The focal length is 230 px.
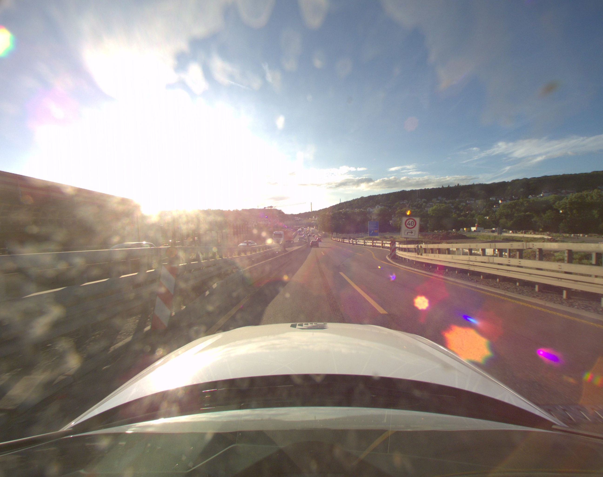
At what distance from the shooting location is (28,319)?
2.70m

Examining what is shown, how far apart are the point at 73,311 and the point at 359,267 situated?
38.5 ft

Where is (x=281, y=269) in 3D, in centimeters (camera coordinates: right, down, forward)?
(-128, 172, 1217)

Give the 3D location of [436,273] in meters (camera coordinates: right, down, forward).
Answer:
(5.69, 1.57, 9.85)

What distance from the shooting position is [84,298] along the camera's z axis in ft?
10.4

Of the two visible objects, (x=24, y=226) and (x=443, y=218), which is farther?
(x=24, y=226)

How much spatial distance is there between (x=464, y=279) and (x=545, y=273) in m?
2.65

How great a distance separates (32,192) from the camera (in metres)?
16.0

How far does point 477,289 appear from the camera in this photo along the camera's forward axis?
22.5ft

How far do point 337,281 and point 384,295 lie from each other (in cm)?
232

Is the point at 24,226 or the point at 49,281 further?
the point at 24,226

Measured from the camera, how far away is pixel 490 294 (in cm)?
631

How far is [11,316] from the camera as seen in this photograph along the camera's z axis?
235 cm

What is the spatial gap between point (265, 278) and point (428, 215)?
13.2 meters

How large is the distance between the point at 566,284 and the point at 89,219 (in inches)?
1285

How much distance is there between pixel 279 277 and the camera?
31.3 feet

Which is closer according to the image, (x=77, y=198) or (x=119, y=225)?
(x=77, y=198)

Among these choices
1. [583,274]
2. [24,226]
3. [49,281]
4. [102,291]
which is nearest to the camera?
[102,291]

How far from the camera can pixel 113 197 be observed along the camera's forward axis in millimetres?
22882

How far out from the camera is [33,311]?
254cm

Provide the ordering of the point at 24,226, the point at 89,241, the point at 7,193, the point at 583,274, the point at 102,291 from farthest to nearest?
the point at 89,241 > the point at 24,226 > the point at 7,193 > the point at 583,274 > the point at 102,291

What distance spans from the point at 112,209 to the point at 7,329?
87.3ft

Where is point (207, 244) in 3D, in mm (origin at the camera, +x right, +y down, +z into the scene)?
(-19681, 1446, 45029)
